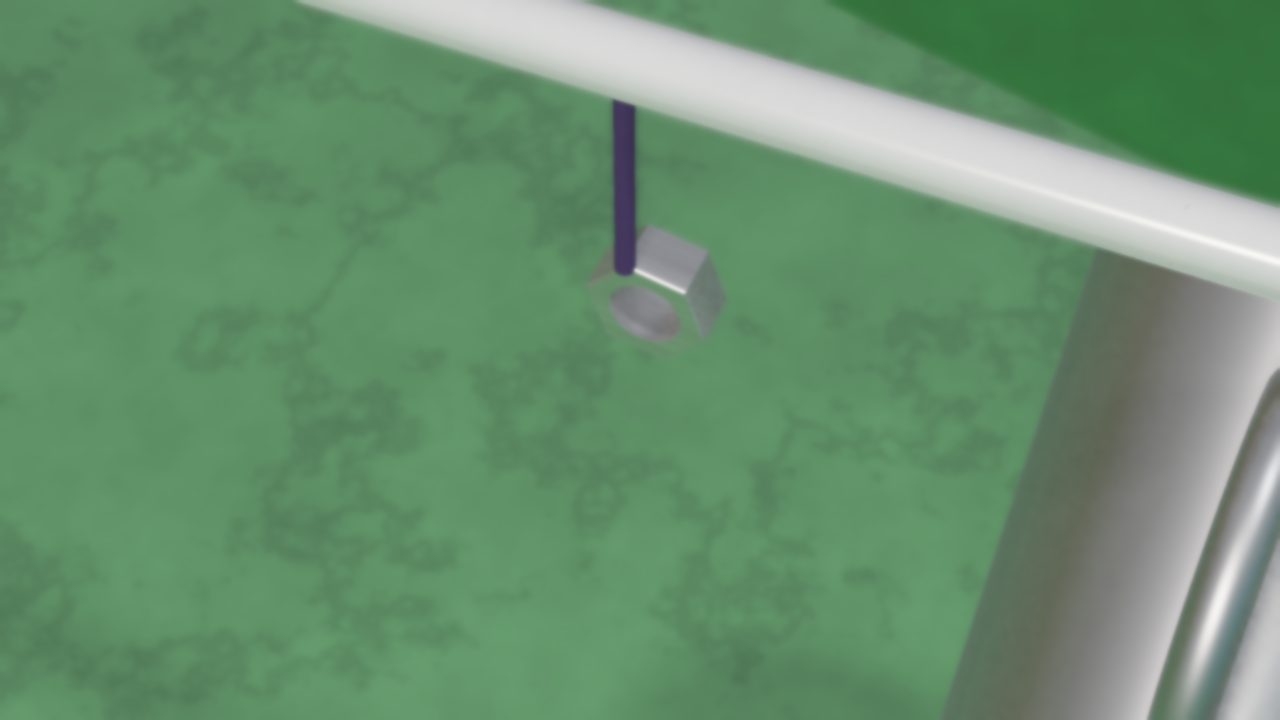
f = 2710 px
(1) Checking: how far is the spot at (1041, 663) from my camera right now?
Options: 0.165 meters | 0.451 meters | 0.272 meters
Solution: 0.451 meters
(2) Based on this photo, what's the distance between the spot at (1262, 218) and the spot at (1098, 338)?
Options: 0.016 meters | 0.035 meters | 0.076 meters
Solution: 0.076 meters
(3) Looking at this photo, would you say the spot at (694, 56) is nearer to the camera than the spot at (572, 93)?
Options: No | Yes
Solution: Yes
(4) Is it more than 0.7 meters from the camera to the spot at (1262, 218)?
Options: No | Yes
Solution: No
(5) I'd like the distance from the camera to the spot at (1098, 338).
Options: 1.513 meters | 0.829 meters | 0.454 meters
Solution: 0.454 meters
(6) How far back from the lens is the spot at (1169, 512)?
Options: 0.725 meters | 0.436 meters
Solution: 0.436 meters
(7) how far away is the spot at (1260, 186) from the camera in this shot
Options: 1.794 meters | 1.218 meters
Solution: 1.794 meters
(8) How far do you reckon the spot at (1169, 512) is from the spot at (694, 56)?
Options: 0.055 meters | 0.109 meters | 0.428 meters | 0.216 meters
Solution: 0.109 meters
